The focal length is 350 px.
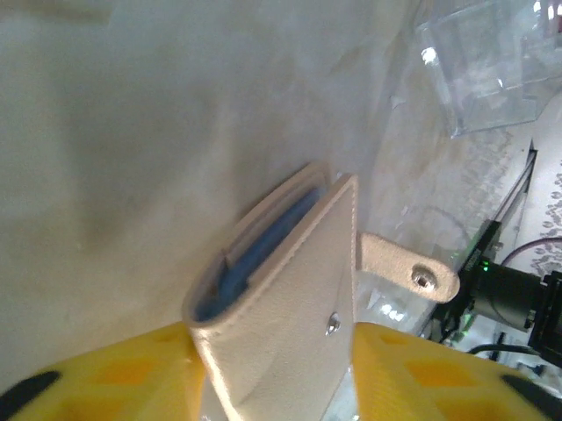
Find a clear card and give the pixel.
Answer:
(483, 79)

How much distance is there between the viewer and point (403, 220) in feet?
0.707

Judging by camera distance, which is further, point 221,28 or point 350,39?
point 350,39

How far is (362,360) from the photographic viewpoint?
0.285 feet

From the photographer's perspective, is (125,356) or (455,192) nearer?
(125,356)

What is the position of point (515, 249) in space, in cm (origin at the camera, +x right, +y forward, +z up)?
(43.9, 62.4, -6.6)

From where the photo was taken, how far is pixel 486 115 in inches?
8.45

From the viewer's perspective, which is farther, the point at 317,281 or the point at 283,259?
the point at 317,281

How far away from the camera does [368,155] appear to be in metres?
0.163

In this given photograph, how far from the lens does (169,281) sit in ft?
0.319

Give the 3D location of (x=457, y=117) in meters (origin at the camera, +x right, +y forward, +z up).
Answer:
(0.119, 0.224, 0.062)

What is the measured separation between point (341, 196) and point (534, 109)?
0.550ft

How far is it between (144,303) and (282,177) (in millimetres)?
60

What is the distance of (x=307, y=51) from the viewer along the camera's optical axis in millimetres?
115

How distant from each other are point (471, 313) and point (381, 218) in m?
0.304

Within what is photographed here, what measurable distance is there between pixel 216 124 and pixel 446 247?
0.276m

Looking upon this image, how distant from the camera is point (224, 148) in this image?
10.0 centimetres

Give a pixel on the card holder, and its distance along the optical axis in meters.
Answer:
(281, 333), 0.102 meters

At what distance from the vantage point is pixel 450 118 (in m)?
0.224
